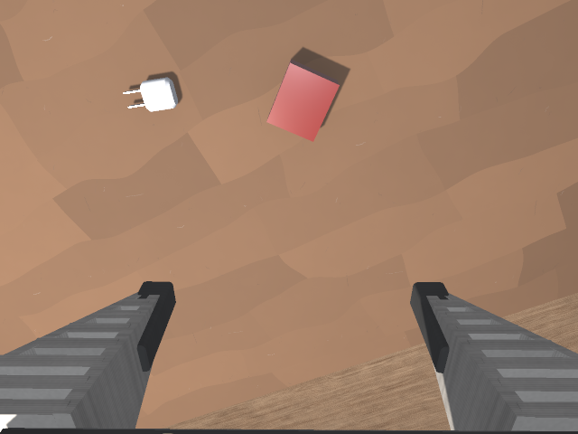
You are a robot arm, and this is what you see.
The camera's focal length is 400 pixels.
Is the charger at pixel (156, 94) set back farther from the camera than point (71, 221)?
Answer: no
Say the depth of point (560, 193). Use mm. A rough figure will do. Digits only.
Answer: 411
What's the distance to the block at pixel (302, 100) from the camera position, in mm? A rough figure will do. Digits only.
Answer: 350
